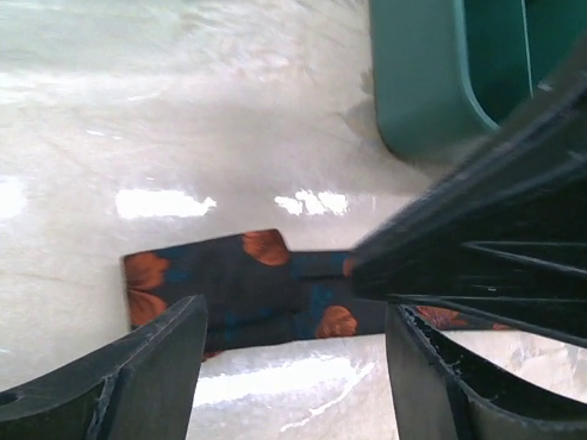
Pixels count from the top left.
Of the surface at <281, 265> and the surface at <529, 200>, the more remote from the camera is the surface at <281, 265>.
The surface at <112, 403> has a depth from the camera of 3.2 inches.
Comparing the surface at <514, 158> and the surface at <235, 132>, the more distant object is the surface at <235, 132>.
The surface at <422, 363> sits 3.8 inches from the camera.
The surface at <131, 352> is at a depth of 3.9 inches.
